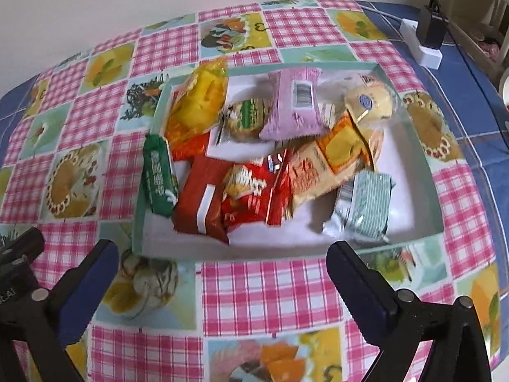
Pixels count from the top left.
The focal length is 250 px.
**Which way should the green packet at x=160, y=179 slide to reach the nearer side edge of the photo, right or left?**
left

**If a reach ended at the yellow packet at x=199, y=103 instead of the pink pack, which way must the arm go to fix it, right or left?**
right

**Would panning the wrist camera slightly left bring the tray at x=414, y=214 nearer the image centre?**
no

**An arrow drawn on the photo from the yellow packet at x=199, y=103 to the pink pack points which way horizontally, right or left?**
right

